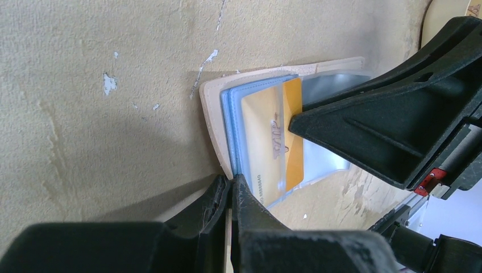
With pixel x growing to the right, is the gripper's x-coordinate larger or smaller than the gold card at [293, 136]'s in the camera image?

smaller

Gripper yanks the gold card at [293, 136] sideways, camera view: which way does it go, left or right?

left

